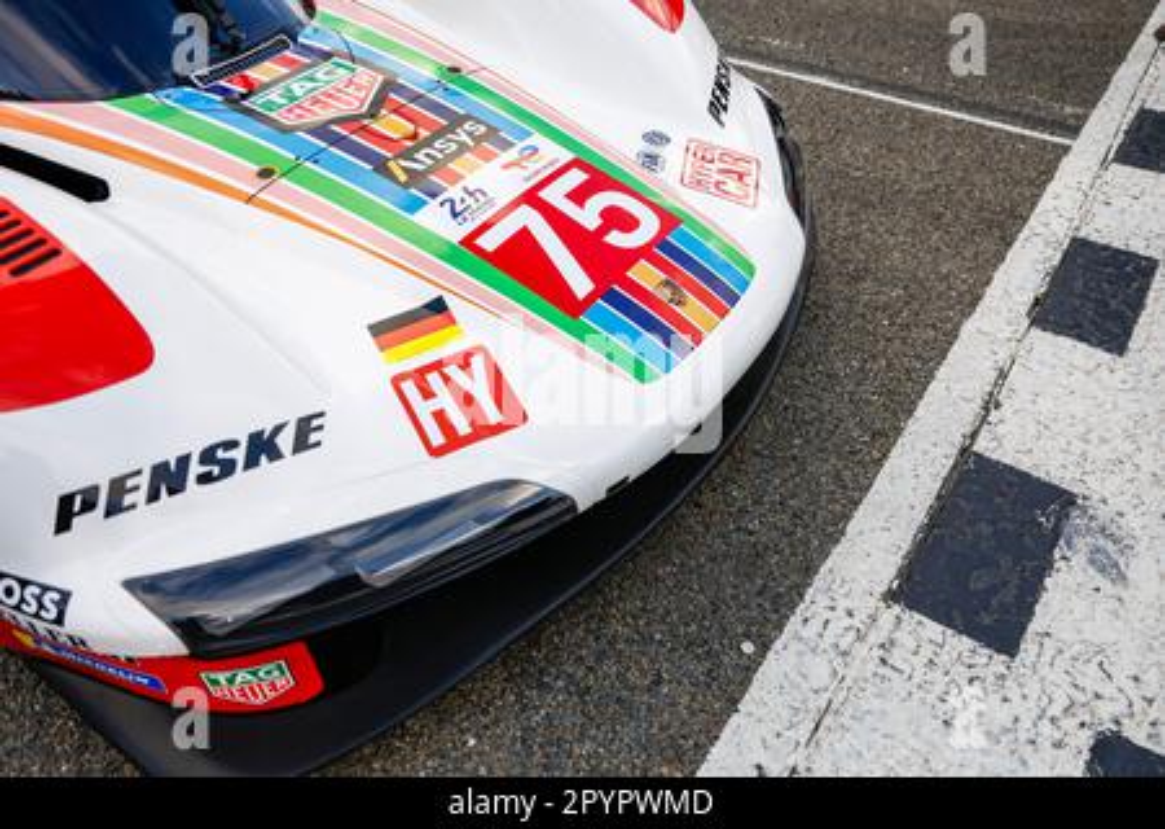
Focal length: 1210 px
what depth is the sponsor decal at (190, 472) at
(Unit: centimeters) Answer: Roughly 169.6 centimeters from the viewpoint.
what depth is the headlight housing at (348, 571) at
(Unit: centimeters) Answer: Roughly 167.1 centimeters from the viewpoint.
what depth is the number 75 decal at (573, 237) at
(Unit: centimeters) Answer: Roughly 199.0 centimeters from the viewpoint.
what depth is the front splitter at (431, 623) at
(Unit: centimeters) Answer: Roughly 185.3 centimeters from the viewpoint.
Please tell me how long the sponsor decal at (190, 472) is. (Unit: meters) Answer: close to 0.396 meters
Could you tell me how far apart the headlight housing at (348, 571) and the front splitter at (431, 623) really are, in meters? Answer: approx 0.229 meters
